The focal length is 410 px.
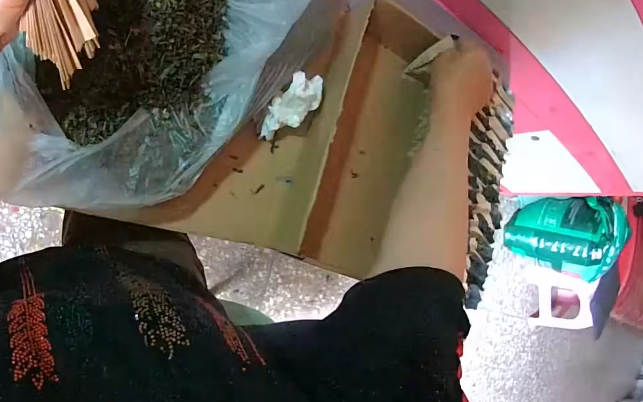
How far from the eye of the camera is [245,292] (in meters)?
1.013

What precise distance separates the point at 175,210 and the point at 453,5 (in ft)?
1.836

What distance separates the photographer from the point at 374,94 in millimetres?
529

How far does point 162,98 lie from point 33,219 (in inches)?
25.93

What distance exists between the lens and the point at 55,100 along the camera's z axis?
28.5cm

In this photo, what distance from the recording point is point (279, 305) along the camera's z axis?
106.5 centimetres

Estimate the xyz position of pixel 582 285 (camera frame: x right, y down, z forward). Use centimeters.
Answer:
(119.6, 36.5, 152.1)

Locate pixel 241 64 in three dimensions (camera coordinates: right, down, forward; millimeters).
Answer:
(-73, -130, 361)

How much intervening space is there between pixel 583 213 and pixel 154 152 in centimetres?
162.9

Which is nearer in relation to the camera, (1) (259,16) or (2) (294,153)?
(1) (259,16)

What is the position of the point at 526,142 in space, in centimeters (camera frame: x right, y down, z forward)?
(59.1, -16.6, 103.8)

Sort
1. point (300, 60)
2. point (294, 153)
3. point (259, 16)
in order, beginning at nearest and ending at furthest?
point (259, 16)
point (300, 60)
point (294, 153)

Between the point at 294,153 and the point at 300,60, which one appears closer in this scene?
the point at 300,60

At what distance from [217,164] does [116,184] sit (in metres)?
0.129

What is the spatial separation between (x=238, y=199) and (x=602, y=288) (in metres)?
1.704

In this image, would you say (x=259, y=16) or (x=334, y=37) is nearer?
(x=259, y=16)

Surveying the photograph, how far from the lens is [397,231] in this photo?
1.177 ft

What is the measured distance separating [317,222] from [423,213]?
0.155 meters

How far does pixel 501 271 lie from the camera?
5.224 feet

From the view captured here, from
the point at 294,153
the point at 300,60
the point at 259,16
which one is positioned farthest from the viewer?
the point at 294,153

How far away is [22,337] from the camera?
0.546 ft

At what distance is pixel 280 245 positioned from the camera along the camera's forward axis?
46.1cm

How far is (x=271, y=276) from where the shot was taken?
1.052 meters
